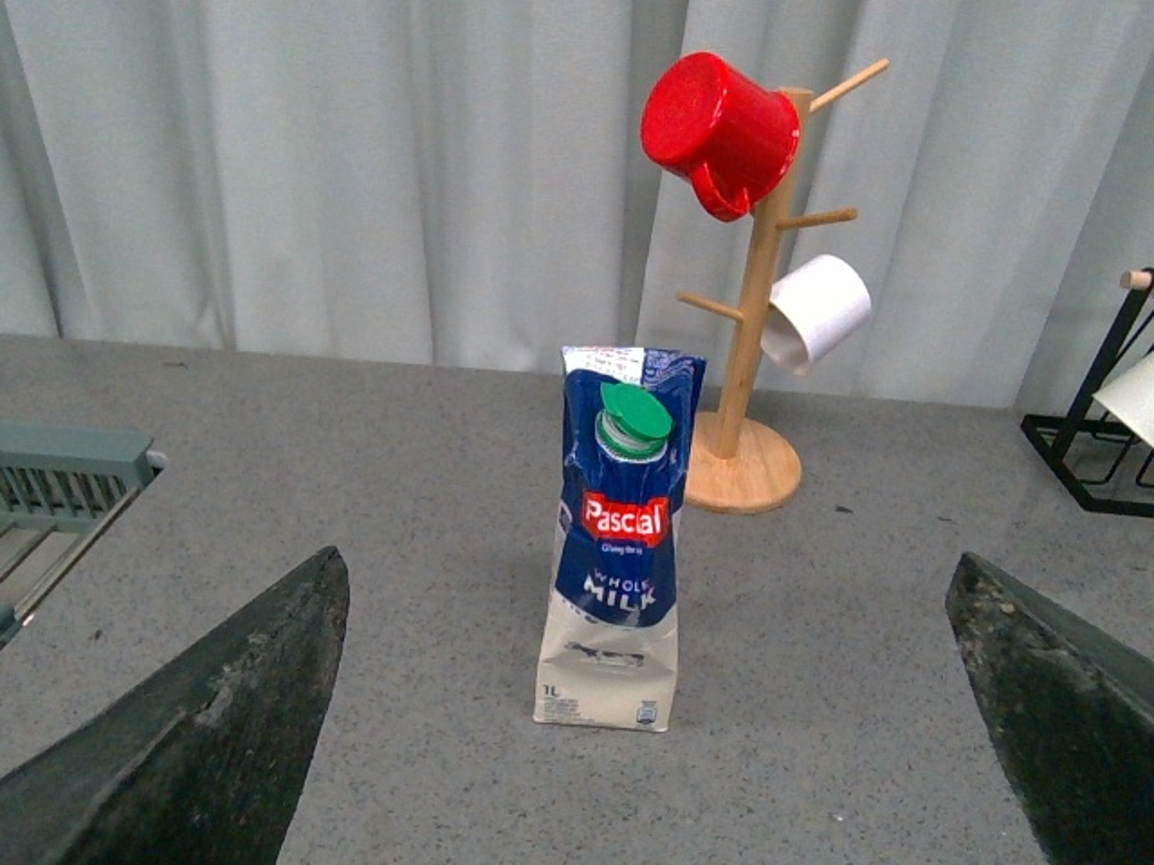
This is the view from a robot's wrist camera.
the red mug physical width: 92 mm.
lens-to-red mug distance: 395 mm.
